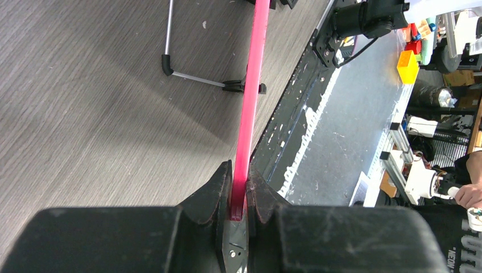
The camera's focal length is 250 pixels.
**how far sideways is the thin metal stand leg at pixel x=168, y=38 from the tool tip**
left by 8.9 centimeters

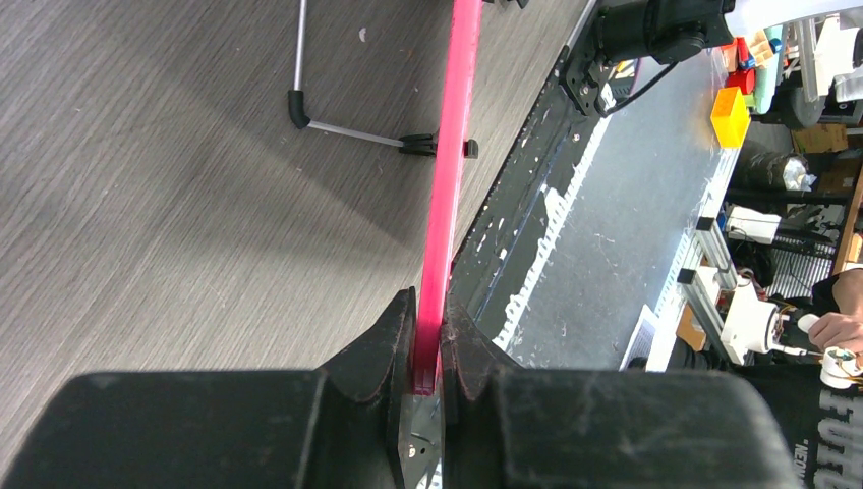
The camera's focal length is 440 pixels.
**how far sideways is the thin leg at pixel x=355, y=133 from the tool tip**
left by 5.6 centimeters

